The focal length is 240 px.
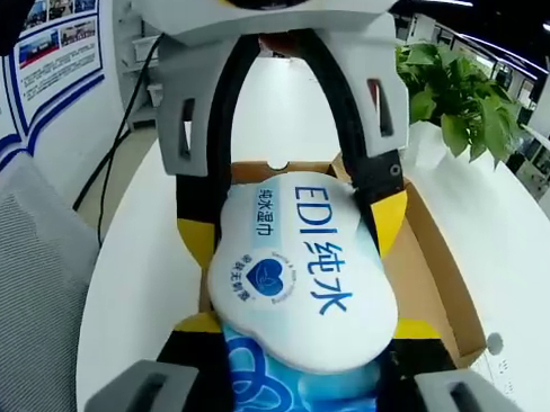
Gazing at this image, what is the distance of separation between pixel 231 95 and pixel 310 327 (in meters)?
0.097

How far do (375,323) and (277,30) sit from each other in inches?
4.31

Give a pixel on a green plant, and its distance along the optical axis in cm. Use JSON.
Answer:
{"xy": [461, 98], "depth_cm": 32.1}

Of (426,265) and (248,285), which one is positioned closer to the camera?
(248,285)

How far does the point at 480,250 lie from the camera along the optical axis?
0.321m

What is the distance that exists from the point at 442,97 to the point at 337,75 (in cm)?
42.0

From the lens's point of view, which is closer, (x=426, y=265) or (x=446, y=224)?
(x=426, y=265)

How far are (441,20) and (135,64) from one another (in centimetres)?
665.9

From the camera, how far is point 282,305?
7.7 cm

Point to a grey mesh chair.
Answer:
(15, 272)

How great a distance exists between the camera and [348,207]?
114 millimetres

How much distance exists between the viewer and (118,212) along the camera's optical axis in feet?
1.184

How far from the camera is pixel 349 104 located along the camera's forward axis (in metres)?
0.085

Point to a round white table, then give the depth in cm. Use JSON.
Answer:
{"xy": [162, 250], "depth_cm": 31.6}

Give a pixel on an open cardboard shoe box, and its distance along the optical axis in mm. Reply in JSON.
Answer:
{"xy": [432, 261], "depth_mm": 280}

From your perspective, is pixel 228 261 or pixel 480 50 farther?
pixel 480 50

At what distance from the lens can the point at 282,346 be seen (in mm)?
68

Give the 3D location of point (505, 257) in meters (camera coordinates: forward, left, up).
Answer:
(0.304, -0.462, -0.110)

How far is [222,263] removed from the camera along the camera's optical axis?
9.3cm

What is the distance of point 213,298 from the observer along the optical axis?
85 mm

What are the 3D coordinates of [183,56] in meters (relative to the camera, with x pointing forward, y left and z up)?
(0.074, 0.037, 0.057)
